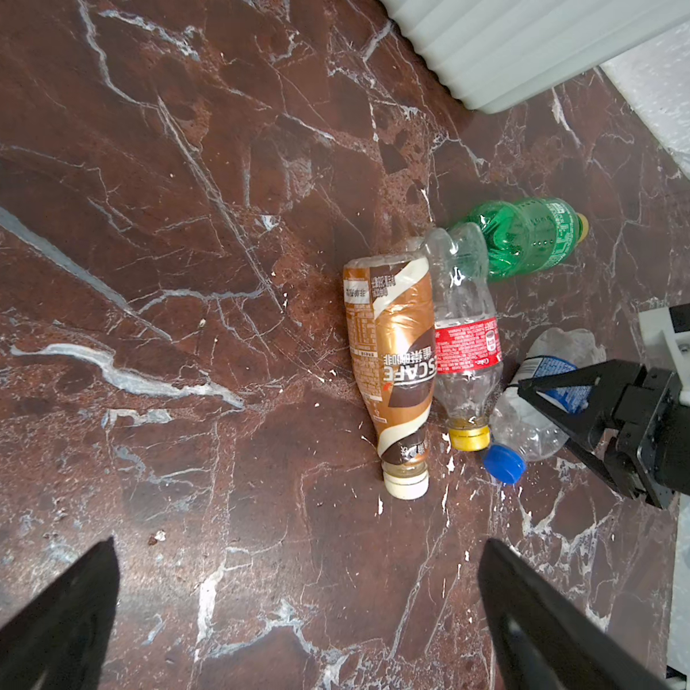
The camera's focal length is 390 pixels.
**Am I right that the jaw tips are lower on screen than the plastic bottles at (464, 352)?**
yes

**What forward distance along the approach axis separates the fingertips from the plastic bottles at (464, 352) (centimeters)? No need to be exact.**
18

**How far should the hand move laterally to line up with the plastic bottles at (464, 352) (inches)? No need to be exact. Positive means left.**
-5

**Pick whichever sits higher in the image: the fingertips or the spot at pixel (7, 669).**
the fingertips

